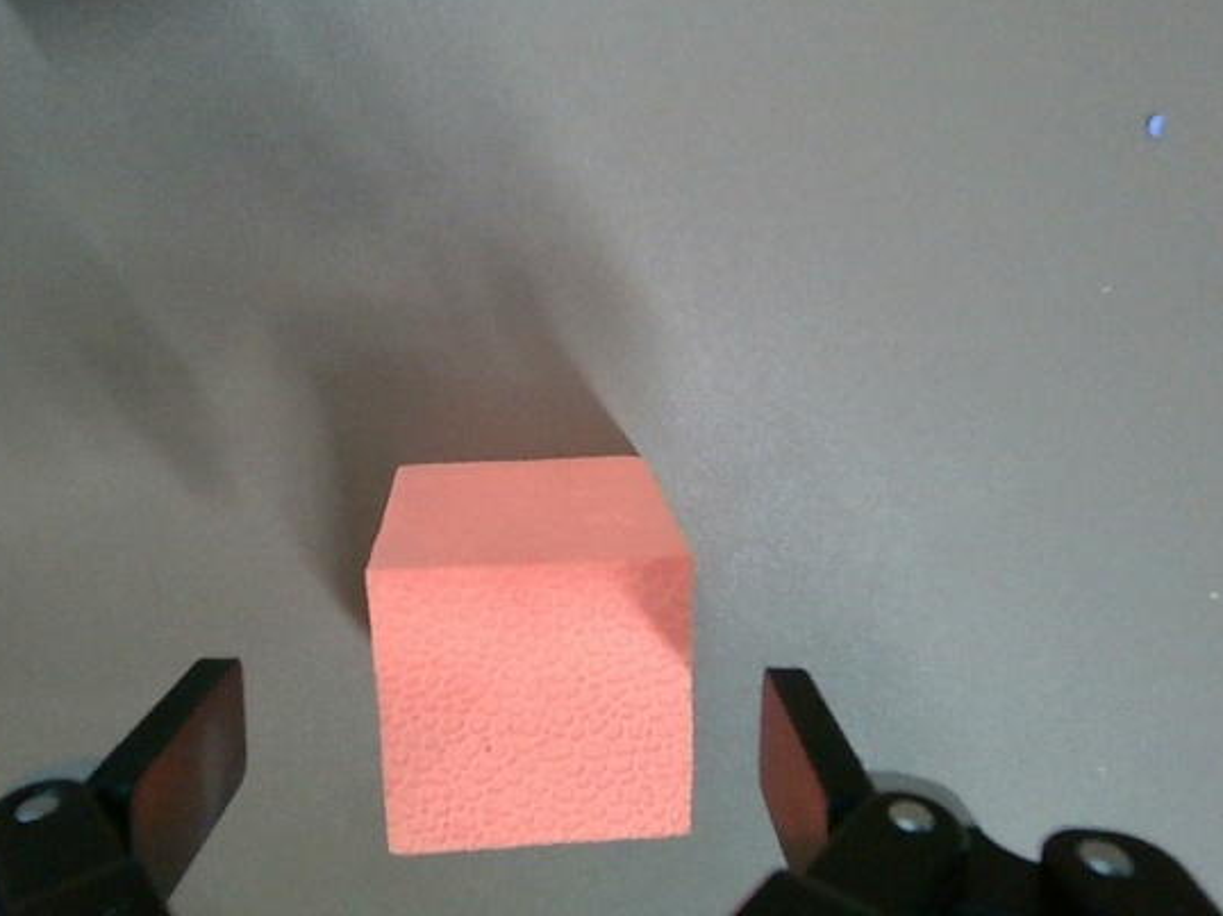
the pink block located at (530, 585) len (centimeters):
7.9
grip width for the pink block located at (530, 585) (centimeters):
5.6
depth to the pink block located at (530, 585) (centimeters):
15.4
